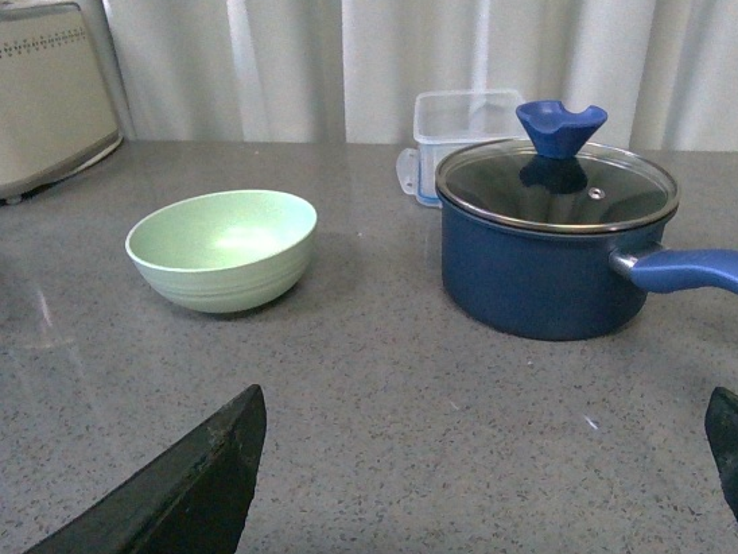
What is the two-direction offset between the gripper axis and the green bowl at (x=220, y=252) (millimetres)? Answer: 183 millimetres to the left; 132 millimetres down.
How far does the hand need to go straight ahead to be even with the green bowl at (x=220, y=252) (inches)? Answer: 12.5 inches.
